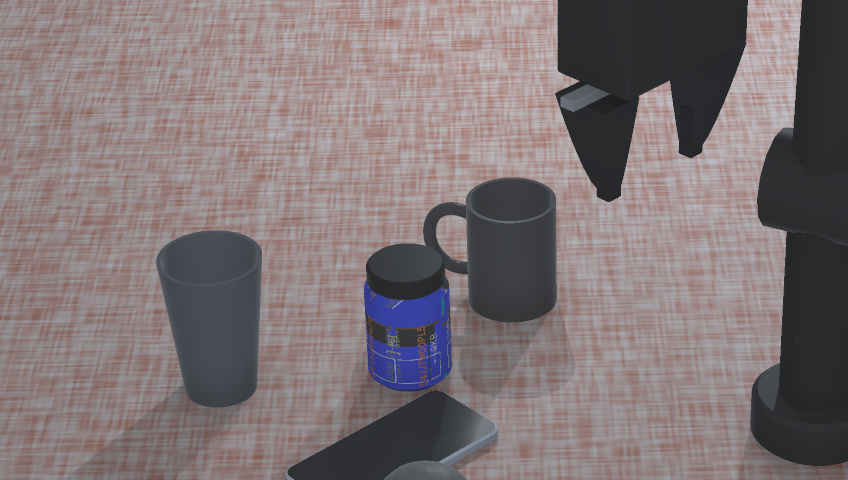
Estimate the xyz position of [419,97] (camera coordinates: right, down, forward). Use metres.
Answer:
(-0.004, -0.125, 2.148)

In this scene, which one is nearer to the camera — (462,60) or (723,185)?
(723,185)

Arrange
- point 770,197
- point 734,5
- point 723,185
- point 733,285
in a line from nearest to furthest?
point 734,5 → point 770,197 → point 733,285 → point 723,185

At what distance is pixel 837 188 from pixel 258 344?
1.446ft

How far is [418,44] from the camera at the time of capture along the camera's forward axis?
7.335ft

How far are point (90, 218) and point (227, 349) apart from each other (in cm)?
31.0

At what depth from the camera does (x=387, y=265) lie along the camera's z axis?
1735 millimetres

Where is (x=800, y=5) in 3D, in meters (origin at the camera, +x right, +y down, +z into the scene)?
(0.350, -0.218, 2.277)

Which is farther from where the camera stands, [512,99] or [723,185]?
[512,99]

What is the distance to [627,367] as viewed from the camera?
178.3 centimetres

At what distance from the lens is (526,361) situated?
5.884 feet

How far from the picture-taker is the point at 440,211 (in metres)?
1.842

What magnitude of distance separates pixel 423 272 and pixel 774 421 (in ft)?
0.871

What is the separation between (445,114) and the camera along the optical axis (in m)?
2.120

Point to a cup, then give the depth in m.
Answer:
(214, 313), 1.705 m

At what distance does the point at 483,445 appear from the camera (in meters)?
1.703

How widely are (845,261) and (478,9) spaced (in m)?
0.758

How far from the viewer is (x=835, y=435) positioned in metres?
1.656
